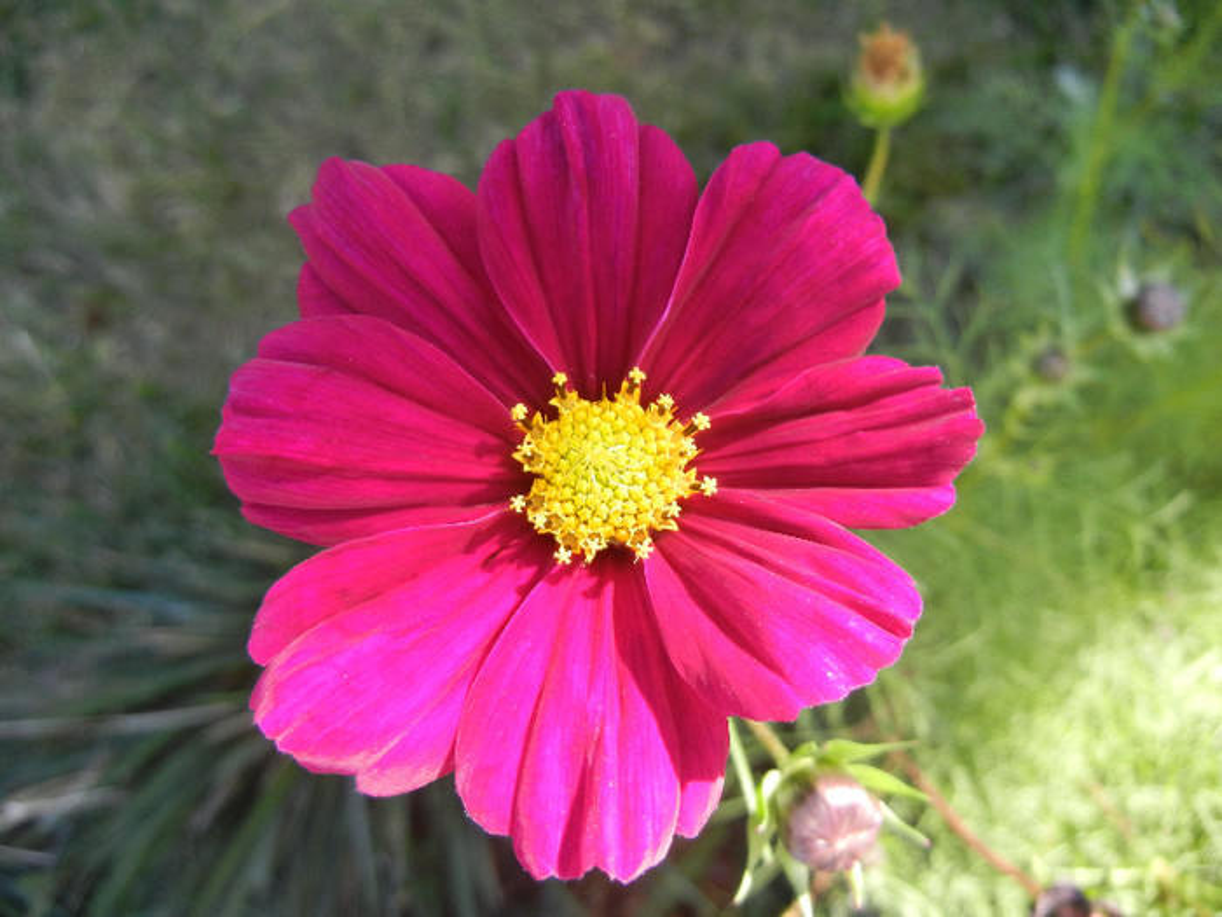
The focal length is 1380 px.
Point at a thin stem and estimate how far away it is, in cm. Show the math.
Position in the image: (964, 828)
Opposite edges: (896, 753), (1036, 896)
Size in the image = sqrt((1036 - 896)^2 + (896 - 753)^2) = 200 px
Real size: about 2.1 cm
Distance = focal length * real size / size in the image = 1380 * 2.1 / 200 = 14.5 cm
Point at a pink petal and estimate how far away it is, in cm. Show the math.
Position in the image: (589, 732)
Opposite edges: (575, 568), (606, 872)
Size in the image = sqrt((606 - 575)^2 + (872 - 568)^2) = 306 px
Real size: about 2.7 cm
Distance = focal length * real size / size in the image = 1380 * 2.7 / 306 = 12.2 cm
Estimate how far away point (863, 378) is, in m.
0.123
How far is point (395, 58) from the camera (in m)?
0.229
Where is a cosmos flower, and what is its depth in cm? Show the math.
Position in the image: (578, 477)
Opposite edges: (383, 792), (781, 156)
Size in the image = sqrt((781 - 383)^2 + (792 - 156)^2) = 750 px
Real size: about 6.8 cm
Distance = focal length * real size / size in the image = 1380 * 6.8 / 750 = 12.5 cm
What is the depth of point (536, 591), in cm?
12.8
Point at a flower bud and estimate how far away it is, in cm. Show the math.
Position in the image: (885, 79)
Opposite edges: (880, 126), (891, 28)
Size in the image = sqrt((891 - 880)^2 + (126 - 28)^2) = 99 px
Real size: about 1.2 cm
Distance = focal length * real size / size in the image = 1380 * 1.2 / 99 = 16.7 cm
